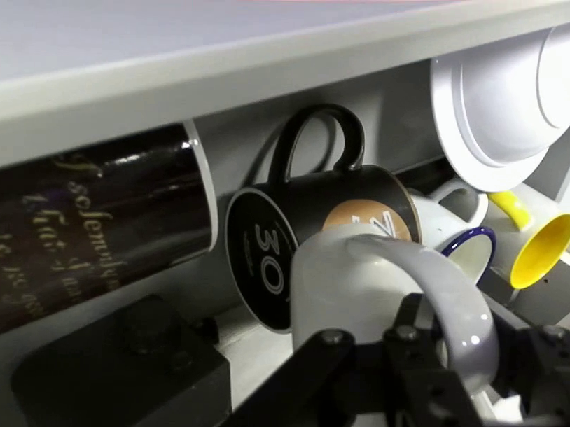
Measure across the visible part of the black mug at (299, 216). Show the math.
Physical size ≈ 11.1 cm
Edges: (230, 264), (374, 166)
Size in the image = √((374 − 230)² + (264 − 166)²) = 174 px
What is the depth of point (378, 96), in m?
0.33
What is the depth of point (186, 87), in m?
0.10
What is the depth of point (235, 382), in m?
0.36
